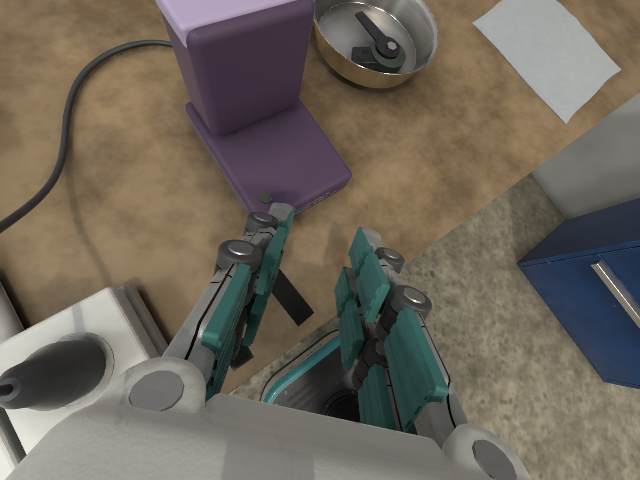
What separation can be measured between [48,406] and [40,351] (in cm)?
2.9

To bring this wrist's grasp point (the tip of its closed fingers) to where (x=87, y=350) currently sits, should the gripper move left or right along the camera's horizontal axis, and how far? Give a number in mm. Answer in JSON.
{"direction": "left", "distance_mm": 136}

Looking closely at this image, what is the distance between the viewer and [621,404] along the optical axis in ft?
4.25

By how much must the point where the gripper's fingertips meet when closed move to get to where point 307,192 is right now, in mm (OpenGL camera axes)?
(-9, 58, -96)

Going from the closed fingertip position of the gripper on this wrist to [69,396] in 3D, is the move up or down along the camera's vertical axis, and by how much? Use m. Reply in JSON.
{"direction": "down", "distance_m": 0.071}

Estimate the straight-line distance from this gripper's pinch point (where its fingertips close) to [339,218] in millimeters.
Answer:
136

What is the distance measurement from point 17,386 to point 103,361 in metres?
0.05

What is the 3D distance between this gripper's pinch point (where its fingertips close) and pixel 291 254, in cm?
11.2

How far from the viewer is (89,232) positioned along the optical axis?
8.95 inches

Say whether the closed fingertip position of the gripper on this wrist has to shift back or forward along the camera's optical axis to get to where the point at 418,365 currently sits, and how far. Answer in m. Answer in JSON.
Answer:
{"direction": "back", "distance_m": 0.074}

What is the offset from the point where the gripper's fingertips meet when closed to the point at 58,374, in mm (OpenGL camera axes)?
(-134, -55, 6)

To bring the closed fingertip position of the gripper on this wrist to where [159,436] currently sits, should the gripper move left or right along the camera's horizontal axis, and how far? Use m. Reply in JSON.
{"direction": "left", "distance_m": 0.020}

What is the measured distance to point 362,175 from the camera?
0.29 m

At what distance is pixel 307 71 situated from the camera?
31.6 centimetres

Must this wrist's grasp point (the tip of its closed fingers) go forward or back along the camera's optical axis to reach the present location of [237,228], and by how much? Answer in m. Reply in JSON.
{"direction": "forward", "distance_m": 0.105}

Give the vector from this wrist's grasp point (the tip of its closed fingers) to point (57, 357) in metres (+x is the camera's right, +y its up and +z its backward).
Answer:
(-0.139, -0.048, 0.001)

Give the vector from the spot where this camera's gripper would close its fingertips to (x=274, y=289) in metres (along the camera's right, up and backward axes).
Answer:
(-0.038, -0.030, -0.098)

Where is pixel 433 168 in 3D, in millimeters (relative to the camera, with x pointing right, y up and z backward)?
(132, 83, -317)

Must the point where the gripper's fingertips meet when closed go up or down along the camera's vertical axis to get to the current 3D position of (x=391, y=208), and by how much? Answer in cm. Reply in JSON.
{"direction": "up", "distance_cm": 4.9}

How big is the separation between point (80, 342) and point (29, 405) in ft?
0.12
